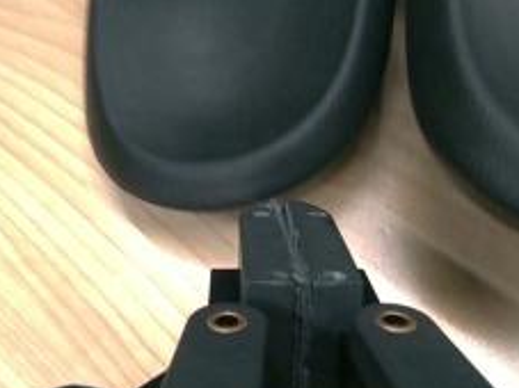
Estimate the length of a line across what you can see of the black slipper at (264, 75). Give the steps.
Real size ≈ 8.6 cm
Edge pixels: (88, 75), (380, 75)
Size in pixels = 380 − 88 = 292 px
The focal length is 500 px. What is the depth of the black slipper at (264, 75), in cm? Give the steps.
Distance from the camera = focal length × real size ÷ size in pixels = 500 × 8.6 ÷ 292 = 14.7 cm
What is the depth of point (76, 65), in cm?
18.2
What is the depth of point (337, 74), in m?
0.135
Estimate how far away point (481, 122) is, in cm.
9.1
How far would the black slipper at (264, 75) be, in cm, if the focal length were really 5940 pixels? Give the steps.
Distance from the camera = focal length × real size ÷ size in pixels = 5940 × 8.6 ÷ 292 = 174.9 cm
